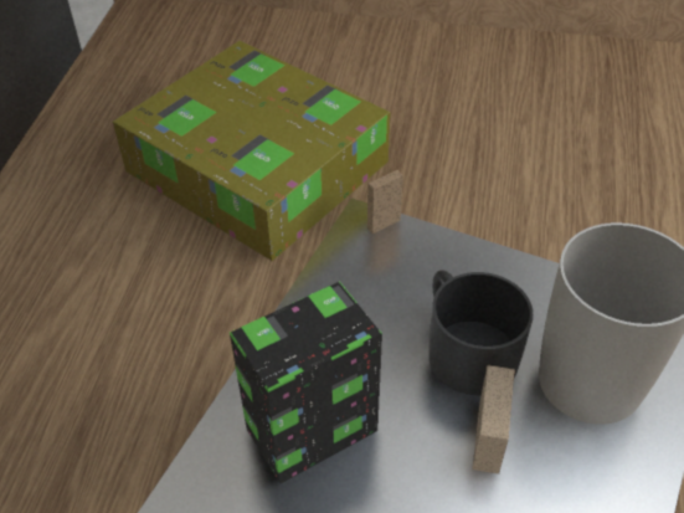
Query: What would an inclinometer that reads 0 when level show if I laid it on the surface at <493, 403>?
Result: 0 degrees
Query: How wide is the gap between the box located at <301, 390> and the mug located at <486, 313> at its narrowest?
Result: 7.5 cm
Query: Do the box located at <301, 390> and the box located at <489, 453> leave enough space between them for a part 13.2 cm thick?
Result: Nope
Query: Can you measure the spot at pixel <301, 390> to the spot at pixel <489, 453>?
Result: 17.1 cm
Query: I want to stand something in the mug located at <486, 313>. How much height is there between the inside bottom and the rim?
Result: 6.5 cm
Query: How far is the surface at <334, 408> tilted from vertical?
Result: 0 degrees
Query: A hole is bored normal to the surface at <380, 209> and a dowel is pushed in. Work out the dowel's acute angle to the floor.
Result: 0 degrees
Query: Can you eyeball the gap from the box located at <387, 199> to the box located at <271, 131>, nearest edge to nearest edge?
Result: 4.7 cm
